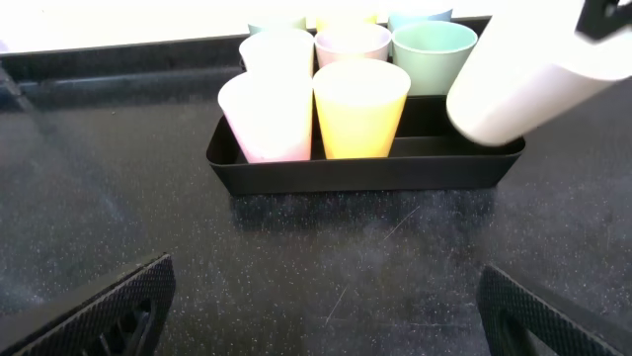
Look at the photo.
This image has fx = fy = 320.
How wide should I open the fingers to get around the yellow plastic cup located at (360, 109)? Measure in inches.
I'd say 2.7 in.
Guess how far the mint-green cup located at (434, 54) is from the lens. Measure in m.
About 0.288 m from the camera.
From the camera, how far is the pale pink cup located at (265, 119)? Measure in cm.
The depth is 23.8 cm.
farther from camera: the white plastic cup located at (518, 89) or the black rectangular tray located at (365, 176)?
It would be the black rectangular tray.
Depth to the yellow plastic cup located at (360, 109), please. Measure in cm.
Looks like 23.4 cm.
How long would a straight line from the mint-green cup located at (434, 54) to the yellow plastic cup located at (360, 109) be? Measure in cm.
roughly 11.1 cm
